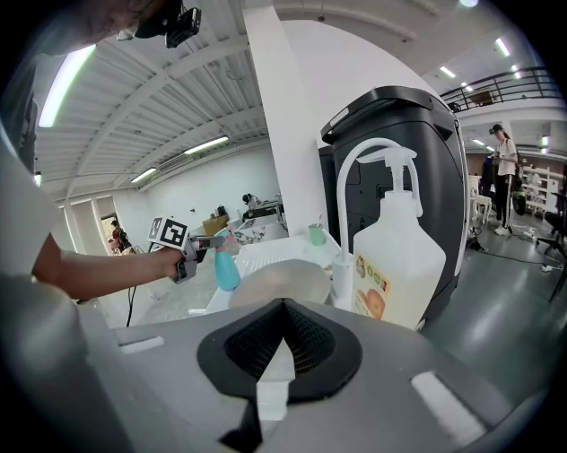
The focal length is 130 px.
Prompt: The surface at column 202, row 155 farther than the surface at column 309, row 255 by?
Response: 3.20 meters

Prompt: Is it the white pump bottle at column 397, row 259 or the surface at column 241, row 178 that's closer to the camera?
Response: the white pump bottle at column 397, row 259

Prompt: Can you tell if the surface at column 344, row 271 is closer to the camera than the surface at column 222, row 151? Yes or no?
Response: yes

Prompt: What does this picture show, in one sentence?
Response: It shows a fisheye view of a workspace where a person reaches with a hand-held device toward a blue bottle, beside a large white pump container.

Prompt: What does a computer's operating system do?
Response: It manages the computer's hardware and lets other programs run.

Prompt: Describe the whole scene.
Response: A wide-angle view shows a bright indoor workspace with a white ceiling and long lights. A large white pump container with a curved tube stands in front of a big black bin, and to the left a person's arm holds a device with a black-and-white square marker near a blue bottle. Another person stands in the background on the right.

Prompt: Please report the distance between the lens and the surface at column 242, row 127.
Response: 3.03 meters

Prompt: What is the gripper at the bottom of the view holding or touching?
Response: Nothing that can be clearly seen

